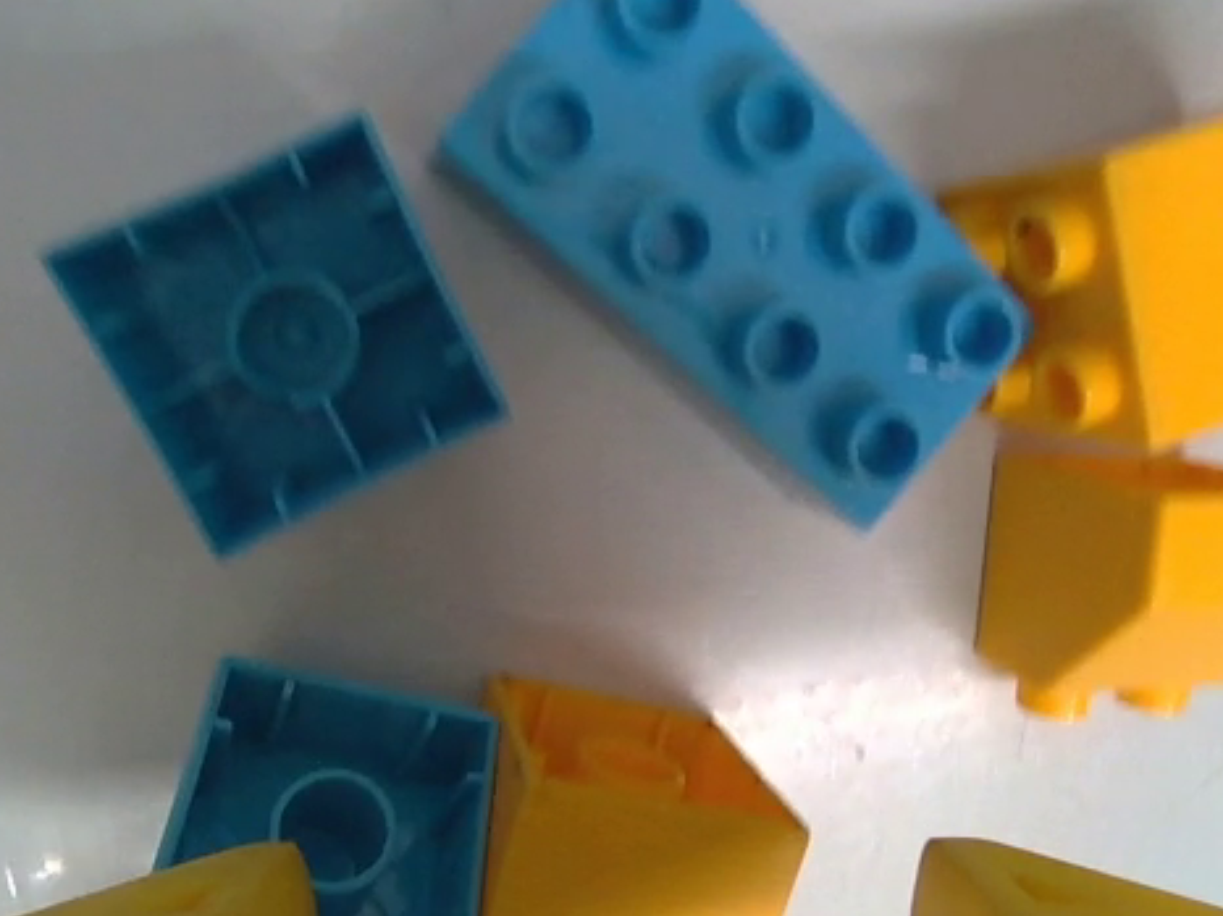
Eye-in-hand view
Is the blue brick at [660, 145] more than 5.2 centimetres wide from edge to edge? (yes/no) No
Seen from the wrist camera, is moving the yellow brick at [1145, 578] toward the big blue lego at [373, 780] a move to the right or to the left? Left
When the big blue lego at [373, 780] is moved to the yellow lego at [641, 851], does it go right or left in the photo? Right
